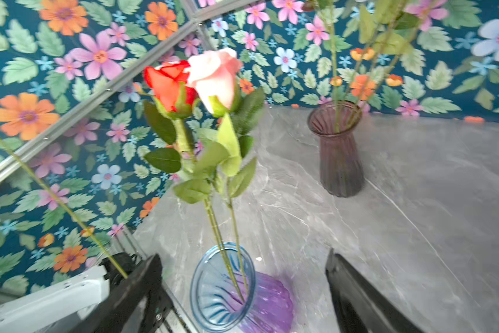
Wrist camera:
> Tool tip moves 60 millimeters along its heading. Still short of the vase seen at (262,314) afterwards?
yes
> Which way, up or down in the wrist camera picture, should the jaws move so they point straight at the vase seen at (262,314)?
down
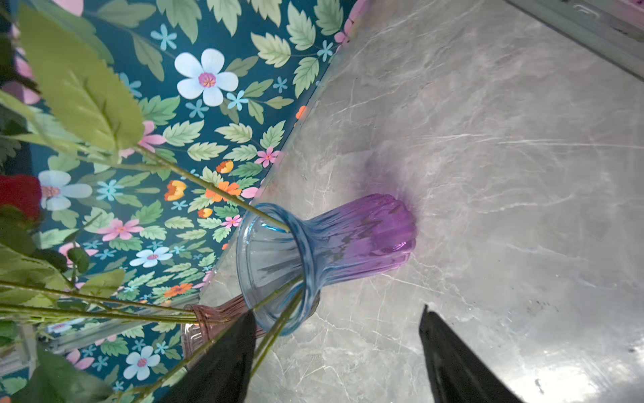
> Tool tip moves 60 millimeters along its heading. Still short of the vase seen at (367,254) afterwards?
yes
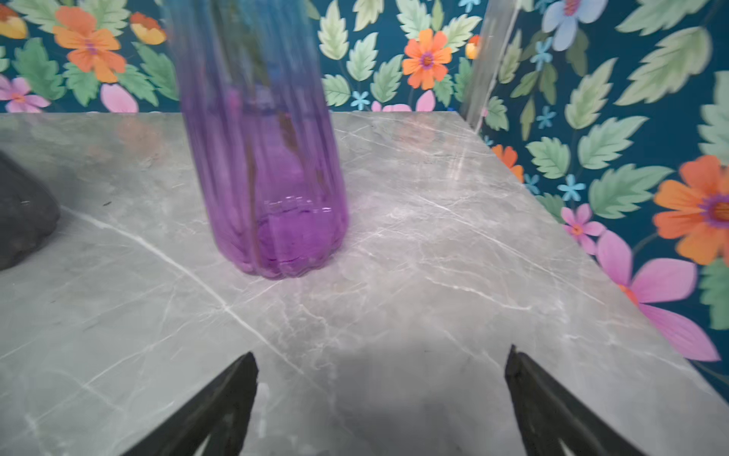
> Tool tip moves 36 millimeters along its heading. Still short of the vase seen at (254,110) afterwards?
yes
